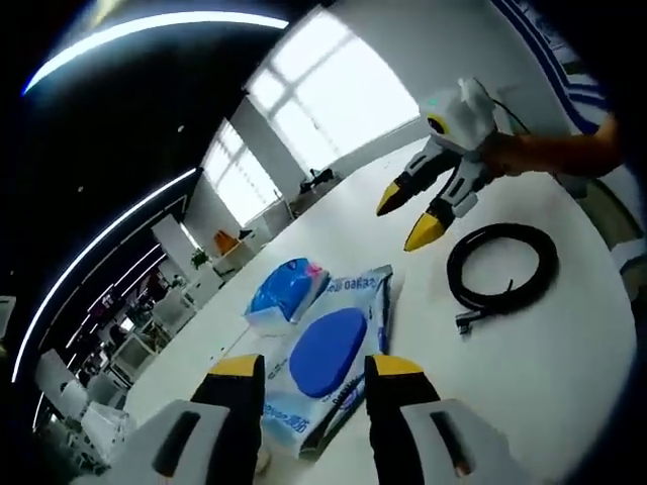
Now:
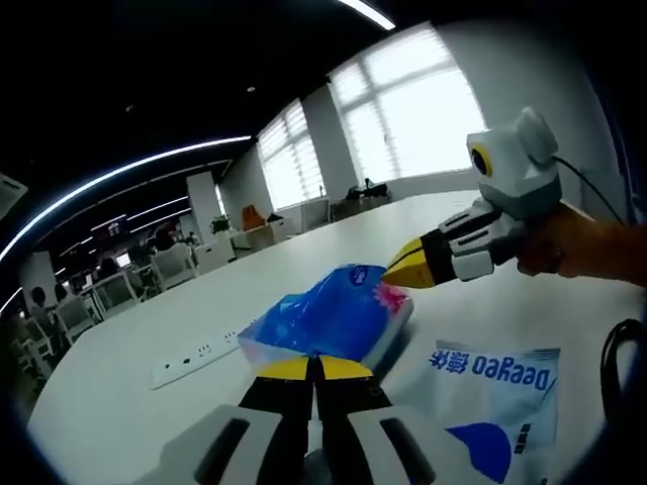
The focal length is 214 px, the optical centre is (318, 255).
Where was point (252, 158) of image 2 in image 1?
[204, 187]
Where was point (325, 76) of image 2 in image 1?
[241, 90]
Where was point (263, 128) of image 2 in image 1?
[204, 157]
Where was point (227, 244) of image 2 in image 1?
[212, 273]
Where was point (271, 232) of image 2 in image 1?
[247, 247]
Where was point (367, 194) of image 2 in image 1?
[317, 182]
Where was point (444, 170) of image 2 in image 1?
[377, 135]
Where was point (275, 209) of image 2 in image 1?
[242, 225]
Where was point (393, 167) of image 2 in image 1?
[331, 149]
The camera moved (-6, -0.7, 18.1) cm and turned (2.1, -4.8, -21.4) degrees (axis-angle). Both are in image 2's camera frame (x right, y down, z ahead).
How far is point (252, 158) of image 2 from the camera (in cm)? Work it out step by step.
Match in image 1: (204, 187)
Lens distortion: too large to triangulate
Estimated depth ≈ 441.8 cm
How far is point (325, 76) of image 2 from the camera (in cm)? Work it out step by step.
Match in image 1: (241, 90)
Lens distortion: too large to triangulate
Estimated depth ≈ 234.8 cm
